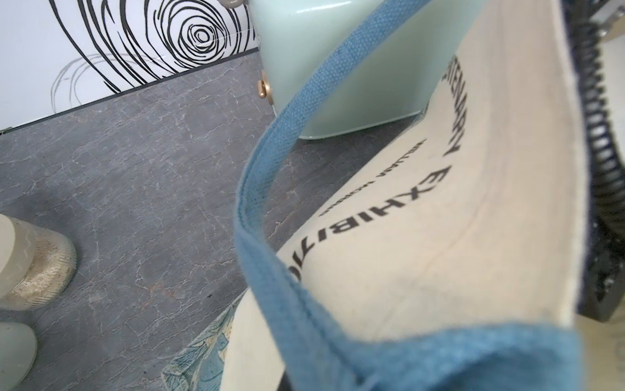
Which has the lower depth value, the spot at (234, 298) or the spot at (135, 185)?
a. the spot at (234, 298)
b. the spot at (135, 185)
a

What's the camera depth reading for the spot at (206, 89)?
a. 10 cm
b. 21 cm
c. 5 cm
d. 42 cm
d

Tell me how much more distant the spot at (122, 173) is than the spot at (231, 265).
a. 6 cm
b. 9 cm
a

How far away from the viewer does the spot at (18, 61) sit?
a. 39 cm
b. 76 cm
a

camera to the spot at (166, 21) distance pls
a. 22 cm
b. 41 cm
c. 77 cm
b

